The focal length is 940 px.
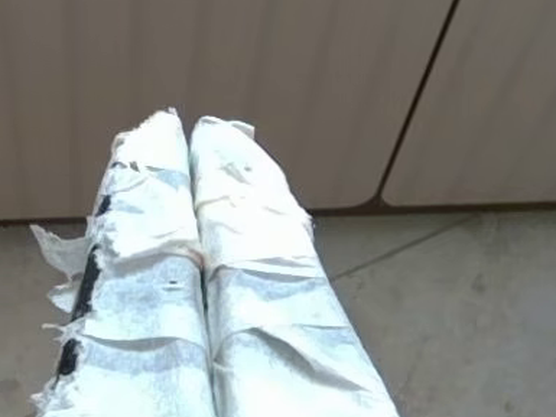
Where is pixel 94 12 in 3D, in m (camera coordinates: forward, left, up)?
(0.640, 0.127, 0.136)

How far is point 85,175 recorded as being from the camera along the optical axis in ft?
2.596

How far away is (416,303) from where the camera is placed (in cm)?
89.9

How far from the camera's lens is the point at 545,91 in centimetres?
79.8

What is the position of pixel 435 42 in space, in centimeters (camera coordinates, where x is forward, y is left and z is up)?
(72.7, -11.3, 12.2)

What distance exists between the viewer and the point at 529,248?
958 mm

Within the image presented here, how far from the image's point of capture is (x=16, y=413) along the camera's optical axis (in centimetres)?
76.9

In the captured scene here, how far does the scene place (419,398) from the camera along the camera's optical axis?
2.768ft

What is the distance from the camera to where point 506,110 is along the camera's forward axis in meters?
0.811

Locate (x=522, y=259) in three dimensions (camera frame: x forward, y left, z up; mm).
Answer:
(950, -228, -49)

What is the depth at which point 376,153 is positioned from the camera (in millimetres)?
831

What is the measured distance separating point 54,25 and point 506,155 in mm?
422

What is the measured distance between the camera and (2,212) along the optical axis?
81.3cm
